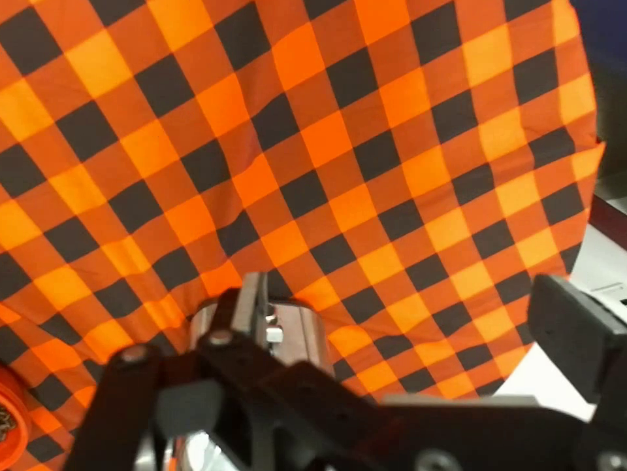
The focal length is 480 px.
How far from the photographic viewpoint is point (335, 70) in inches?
16.42

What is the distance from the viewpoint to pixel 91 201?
44.7 centimetres

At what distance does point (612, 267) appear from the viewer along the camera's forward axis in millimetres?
1069

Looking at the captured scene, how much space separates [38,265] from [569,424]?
1.632ft

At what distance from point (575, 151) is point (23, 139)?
20.50 inches

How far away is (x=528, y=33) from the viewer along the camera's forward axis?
423 millimetres

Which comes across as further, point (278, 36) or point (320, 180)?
point (320, 180)

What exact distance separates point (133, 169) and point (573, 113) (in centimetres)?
42.0

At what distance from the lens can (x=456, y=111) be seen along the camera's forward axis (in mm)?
450

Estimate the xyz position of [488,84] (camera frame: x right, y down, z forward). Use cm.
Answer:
(16.0, -13.8, 44.1)

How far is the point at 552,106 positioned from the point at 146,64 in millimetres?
371

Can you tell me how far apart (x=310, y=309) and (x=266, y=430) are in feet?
1.391

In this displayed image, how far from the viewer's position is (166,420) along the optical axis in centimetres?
10.9

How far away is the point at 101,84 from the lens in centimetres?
39.9

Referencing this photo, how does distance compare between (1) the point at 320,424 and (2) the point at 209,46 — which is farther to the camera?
(2) the point at 209,46

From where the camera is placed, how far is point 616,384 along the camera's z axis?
9.5cm

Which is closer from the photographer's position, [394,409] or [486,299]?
[394,409]

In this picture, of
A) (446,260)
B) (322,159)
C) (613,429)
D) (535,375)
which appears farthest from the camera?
(535,375)

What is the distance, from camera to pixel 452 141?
0.464 m

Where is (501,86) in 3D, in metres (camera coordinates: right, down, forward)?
(0.173, -0.137, 0.444)

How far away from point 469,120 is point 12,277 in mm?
470

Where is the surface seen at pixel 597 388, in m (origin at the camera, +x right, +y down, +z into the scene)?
(0.075, 0.041, 0.128)

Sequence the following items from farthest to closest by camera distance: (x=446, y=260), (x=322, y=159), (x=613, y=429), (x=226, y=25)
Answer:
(x=446, y=260), (x=322, y=159), (x=226, y=25), (x=613, y=429)
